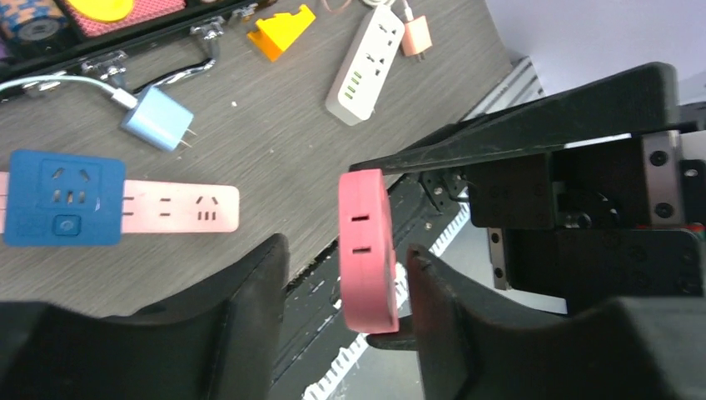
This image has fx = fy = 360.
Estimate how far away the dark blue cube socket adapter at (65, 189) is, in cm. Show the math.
Physical span: about 5.7 cm
Edge pixels: (61, 245), (69, 155)
Span in the image = sqrt((69 - 61)^2 + (245 - 155)^2) = 90 px
Distance = focal length * physical span / span in the image = 360 * 5.7 / 90 = 22.8 cm
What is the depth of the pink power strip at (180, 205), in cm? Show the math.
Physical span: about 4.4 cm
Edge pixels: (180, 183), (180, 232)
Span in the image = 232 - 183 = 49 px
Distance = focal length * physical span / span in the image = 360 * 4.4 / 49 = 32.3 cm
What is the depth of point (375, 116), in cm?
48.8
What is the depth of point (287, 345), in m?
0.397
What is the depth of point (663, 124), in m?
0.120
